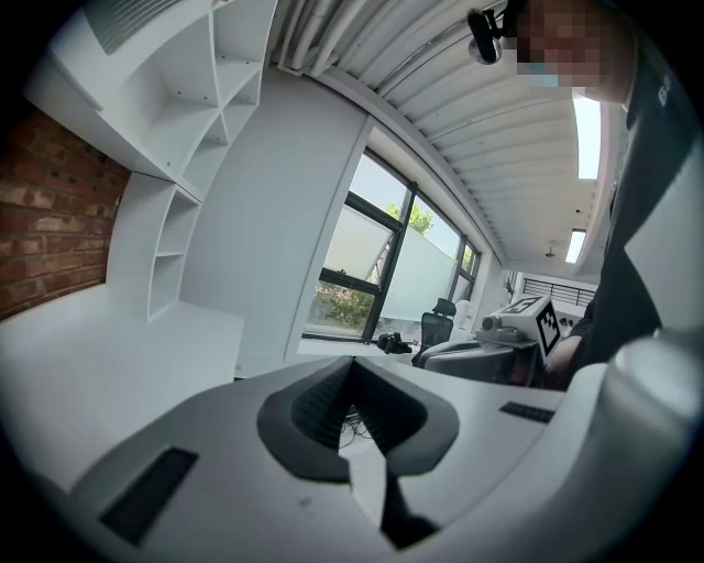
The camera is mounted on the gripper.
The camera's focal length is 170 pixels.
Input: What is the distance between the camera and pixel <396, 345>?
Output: 1.87 m
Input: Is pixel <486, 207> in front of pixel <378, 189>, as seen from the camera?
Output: No
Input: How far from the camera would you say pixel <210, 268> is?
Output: 0.86 m
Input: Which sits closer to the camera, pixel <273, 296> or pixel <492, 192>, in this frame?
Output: Pixel <273, 296>
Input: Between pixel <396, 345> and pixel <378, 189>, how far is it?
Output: 1.82 m
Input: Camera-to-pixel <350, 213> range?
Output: 1.60 m
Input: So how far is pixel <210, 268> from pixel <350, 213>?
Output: 1.29 m
